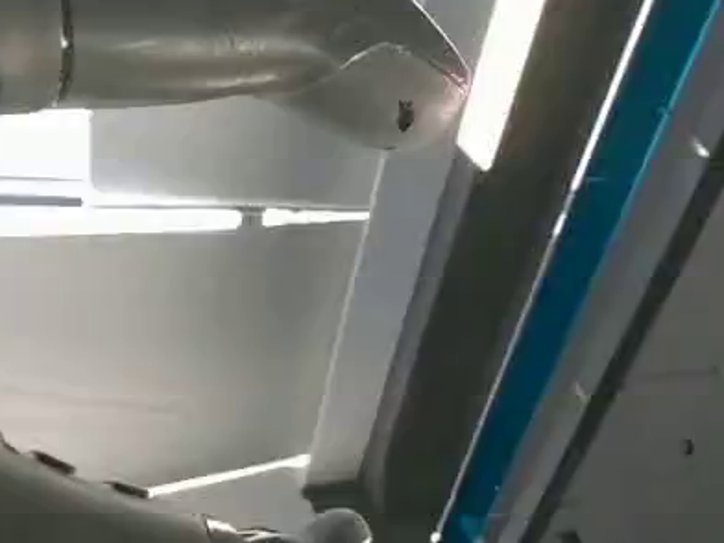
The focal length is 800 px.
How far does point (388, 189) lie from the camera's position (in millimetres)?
3229

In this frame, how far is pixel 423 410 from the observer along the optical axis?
372.5 cm

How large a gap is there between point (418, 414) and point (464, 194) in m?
1.137

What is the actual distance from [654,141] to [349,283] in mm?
1769

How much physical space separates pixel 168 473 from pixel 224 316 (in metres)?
0.864

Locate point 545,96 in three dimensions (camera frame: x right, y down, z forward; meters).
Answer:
(0.686, -0.644, 2.961)

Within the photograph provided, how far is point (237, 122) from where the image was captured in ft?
9.646

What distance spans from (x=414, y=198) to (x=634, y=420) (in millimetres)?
1239

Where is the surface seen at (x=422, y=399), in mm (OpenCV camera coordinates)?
(286, 599, 3684)

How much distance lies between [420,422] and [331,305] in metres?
0.770

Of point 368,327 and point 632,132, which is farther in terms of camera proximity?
point 368,327

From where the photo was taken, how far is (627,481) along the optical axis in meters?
2.972

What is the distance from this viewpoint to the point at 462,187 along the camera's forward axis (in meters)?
3.163

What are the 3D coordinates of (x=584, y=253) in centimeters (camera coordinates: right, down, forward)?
(55.4, -4.4, 194.4)

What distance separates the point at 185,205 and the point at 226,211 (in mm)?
145

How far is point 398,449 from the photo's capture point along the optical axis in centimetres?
382.8

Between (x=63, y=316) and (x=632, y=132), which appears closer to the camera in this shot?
(x=632, y=132)

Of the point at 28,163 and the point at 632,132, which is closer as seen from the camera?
the point at 632,132

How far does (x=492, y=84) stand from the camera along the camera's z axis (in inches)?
88.34

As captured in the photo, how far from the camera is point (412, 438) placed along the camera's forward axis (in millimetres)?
3807

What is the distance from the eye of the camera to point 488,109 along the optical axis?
2259mm
